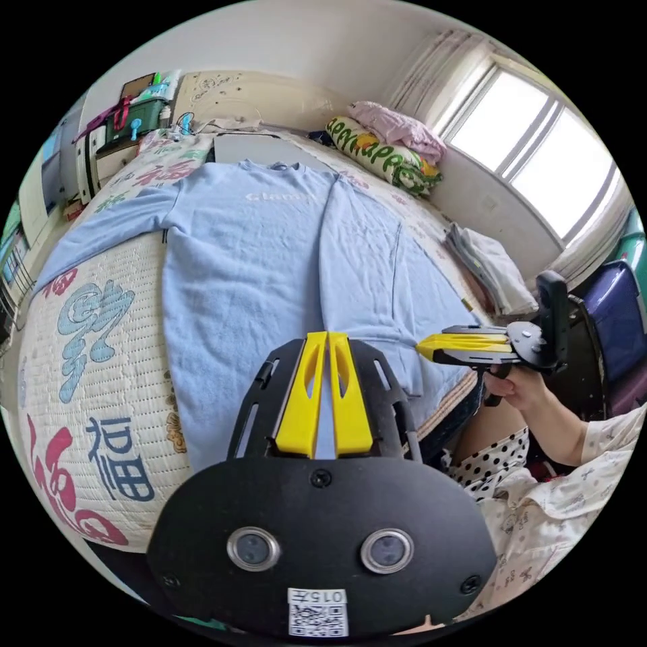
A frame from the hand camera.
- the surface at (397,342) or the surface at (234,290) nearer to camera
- The surface at (234,290).
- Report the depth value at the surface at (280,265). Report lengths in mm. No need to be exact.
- 289 millimeters.
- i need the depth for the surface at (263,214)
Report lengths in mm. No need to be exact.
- 343 millimeters.
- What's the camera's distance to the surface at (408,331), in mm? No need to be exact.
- 318 millimeters.
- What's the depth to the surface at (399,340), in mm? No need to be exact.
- 304 millimeters.
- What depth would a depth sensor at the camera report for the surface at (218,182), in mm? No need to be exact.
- 362 millimeters.
